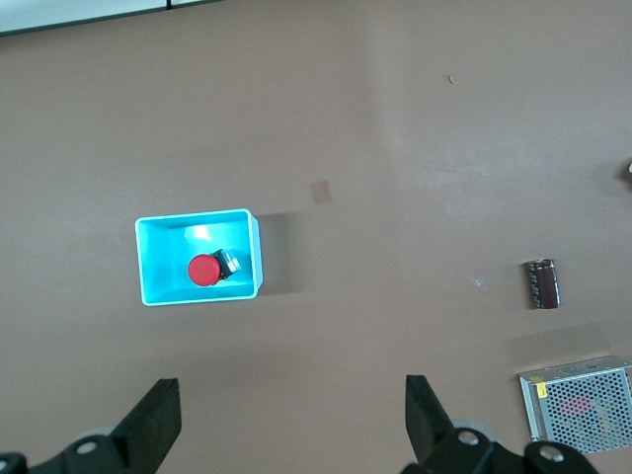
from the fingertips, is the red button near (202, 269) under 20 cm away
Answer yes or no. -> no
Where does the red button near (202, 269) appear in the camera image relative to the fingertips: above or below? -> above
